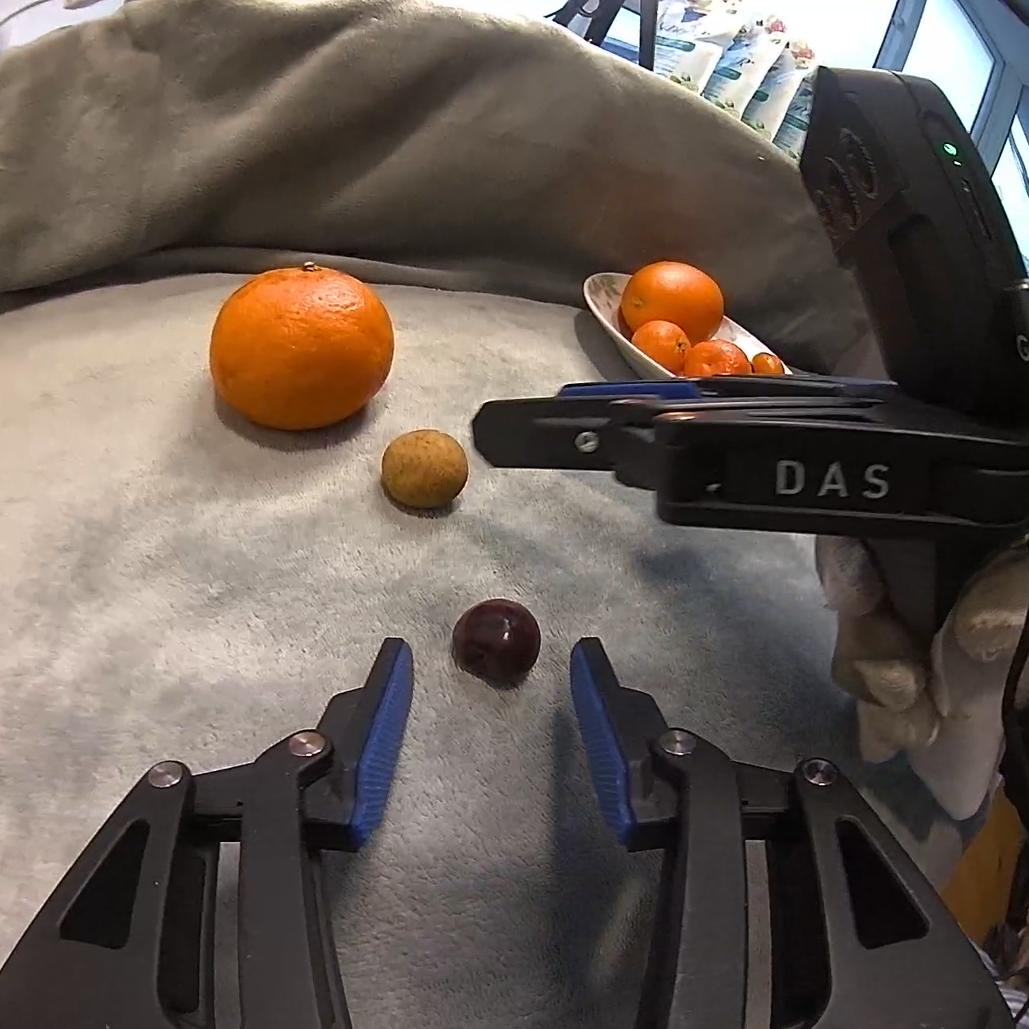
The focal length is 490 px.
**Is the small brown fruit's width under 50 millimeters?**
yep

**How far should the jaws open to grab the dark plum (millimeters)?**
24 millimeters

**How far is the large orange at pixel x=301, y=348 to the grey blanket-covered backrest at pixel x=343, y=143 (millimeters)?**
169 millimeters

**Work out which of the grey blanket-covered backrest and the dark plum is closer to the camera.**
the dark plum

